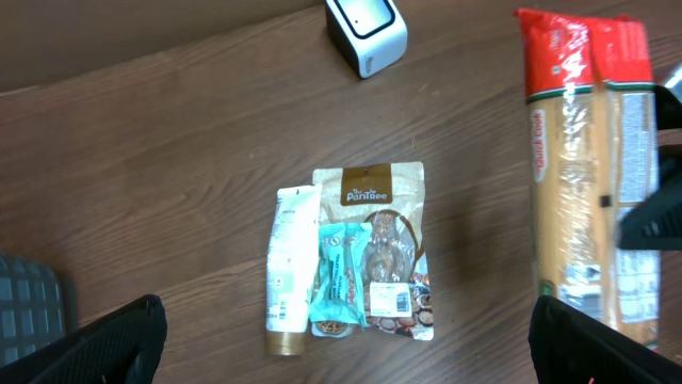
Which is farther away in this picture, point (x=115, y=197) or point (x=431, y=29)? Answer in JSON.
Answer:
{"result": "point (x=431, y=29)"}
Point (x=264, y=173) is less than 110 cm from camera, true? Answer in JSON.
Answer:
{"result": true}
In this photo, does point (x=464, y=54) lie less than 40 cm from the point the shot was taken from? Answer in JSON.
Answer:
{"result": false}
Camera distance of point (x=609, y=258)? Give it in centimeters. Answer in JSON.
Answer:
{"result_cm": 24.1}
